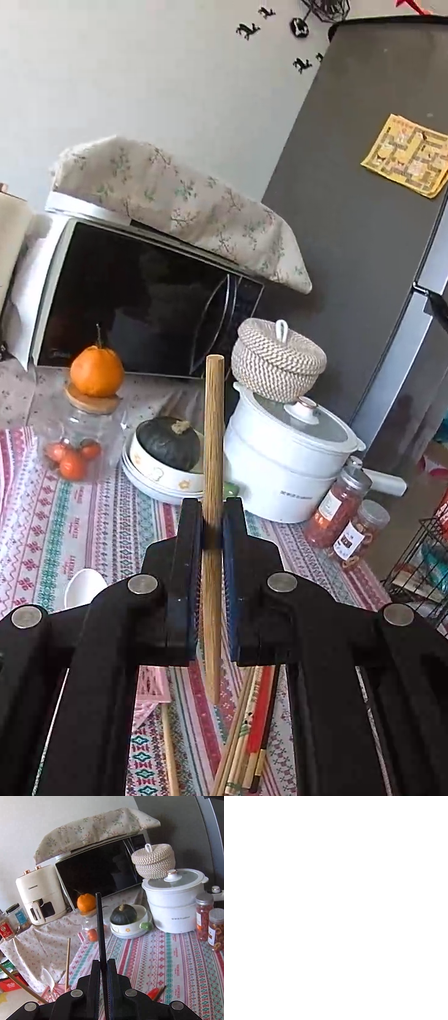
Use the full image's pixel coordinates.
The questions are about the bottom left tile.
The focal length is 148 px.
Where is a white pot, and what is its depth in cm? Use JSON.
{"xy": [173, 908], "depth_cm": 43.4}
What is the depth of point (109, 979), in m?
0.095
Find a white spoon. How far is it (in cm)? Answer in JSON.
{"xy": [48, 977], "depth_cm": 34.4}
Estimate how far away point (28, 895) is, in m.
0.701
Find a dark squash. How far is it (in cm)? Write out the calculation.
Pixel: (124, 916)
Endpoints: (111, 914), (137, 914)
Size in the image = 137 - 111 = 26 px
Real size ≈ 10.2 cm
Depth = focal length × real size / size in the image = 148 × 10.2 / 26 = 58.1 cm
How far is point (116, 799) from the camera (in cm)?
78.2
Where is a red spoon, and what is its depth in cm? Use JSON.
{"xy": [152, 993], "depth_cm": 33.5}
